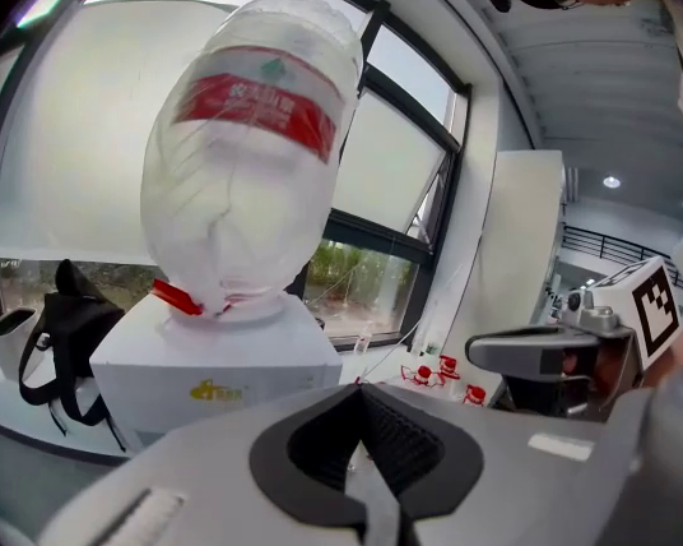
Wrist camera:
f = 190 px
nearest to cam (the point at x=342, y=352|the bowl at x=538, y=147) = not in this picture
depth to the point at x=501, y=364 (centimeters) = 10.8
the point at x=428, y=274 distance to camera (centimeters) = 128.2
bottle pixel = x=250, y=160
